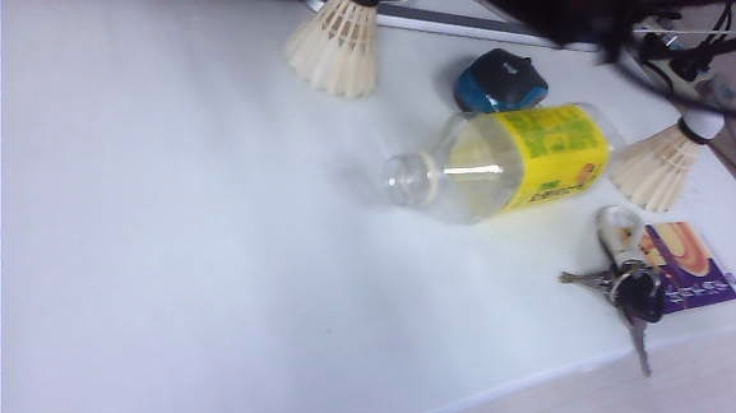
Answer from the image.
[request] Is less or more of the bottle located at x=494, y=162 found on the photo's left half than on its right half?
[reply] less
[request] After spinning the image half a turn, is the bottle located at x=494, y=162 on the right-hand side?
[reply] no
